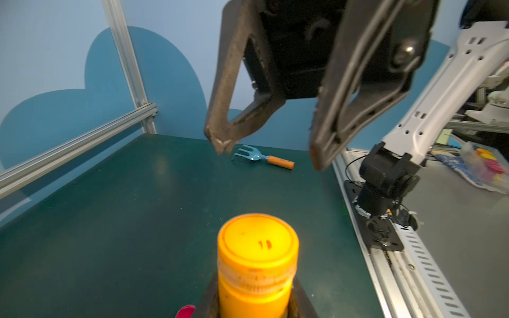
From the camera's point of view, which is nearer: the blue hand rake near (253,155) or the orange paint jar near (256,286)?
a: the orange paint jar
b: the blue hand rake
a: the orange paint jar
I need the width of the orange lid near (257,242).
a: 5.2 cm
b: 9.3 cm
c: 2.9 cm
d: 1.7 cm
c: 2.9 cm
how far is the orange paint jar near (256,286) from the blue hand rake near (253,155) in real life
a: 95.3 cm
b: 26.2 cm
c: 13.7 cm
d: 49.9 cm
d: 49.9 cm
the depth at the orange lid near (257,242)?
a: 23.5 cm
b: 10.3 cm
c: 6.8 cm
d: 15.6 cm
c: 6.8 cm
